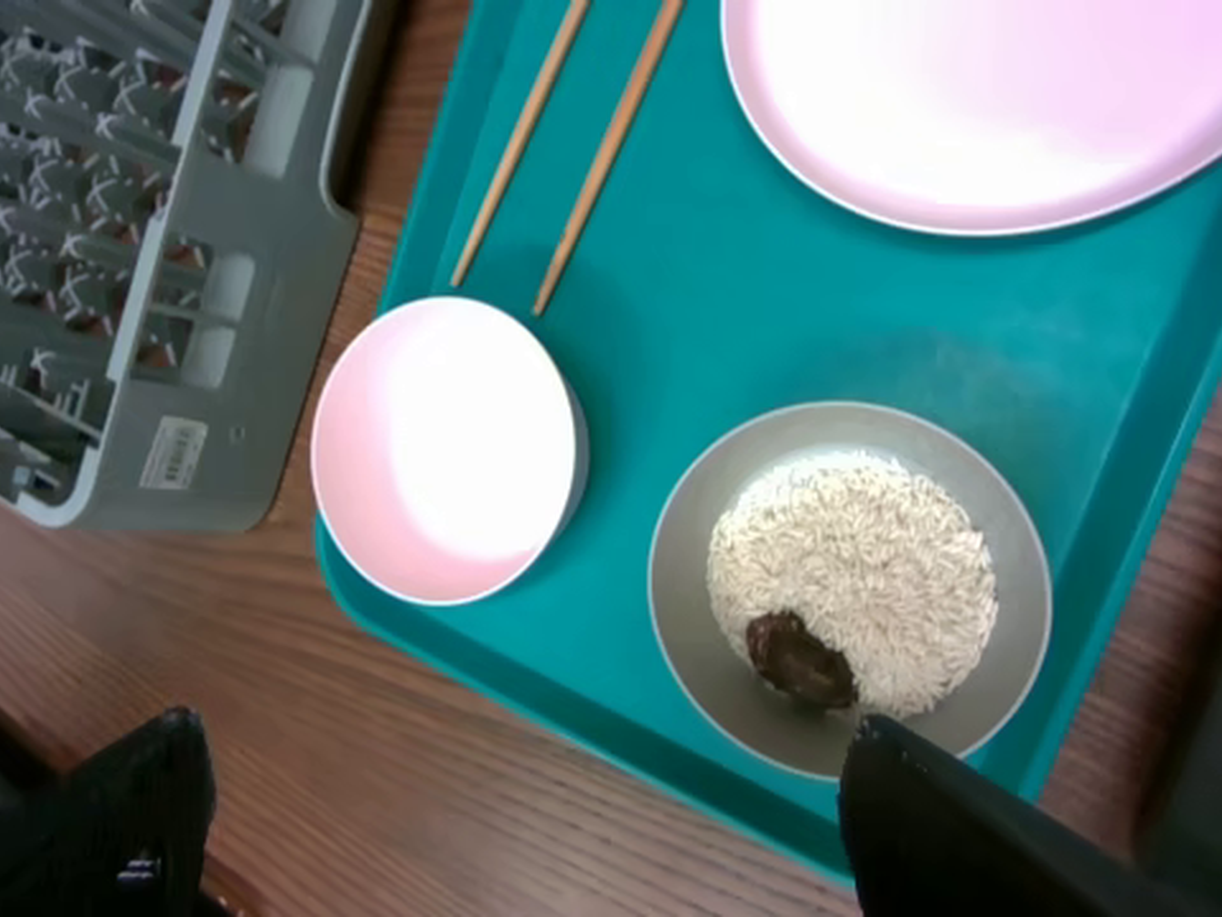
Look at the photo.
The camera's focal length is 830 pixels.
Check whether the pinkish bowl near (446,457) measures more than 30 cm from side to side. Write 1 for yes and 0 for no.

0

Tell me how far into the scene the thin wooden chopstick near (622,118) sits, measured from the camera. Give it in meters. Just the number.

0.339

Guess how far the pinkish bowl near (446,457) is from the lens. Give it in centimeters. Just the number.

36.3

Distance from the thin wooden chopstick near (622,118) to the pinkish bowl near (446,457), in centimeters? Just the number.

16.0

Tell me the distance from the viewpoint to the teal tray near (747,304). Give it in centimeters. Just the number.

31.9

